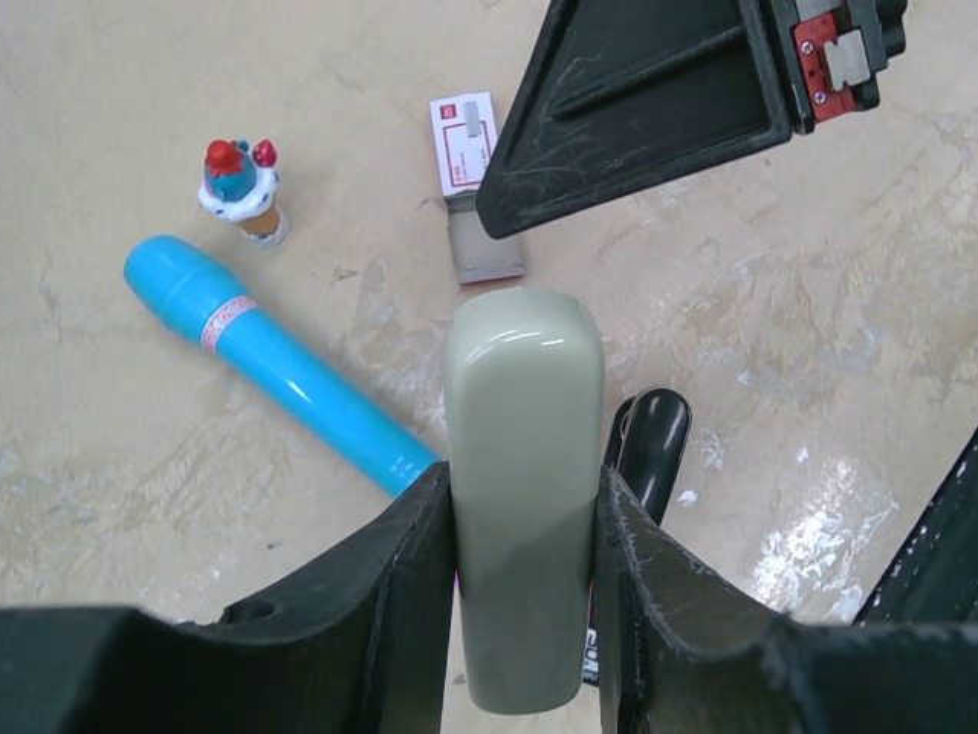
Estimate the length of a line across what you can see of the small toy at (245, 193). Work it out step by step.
Real size ≈ 3.9 cm
Edges: (199, 193), (275, 193)
Apparent size = 275 - 199 = 76 px
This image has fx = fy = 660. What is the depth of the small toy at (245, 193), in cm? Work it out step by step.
Distance = focal length × real size / apparent size = 660 × 3.9 / 76 = 33.9 cm
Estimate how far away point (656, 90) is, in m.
0.13
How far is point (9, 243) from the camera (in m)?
0.39
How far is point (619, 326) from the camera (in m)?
0.39
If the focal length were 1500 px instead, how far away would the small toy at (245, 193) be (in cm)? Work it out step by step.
Distance = focal length × real size / apparent size = 1500 × 3.9 / 76 = 77.0 cm
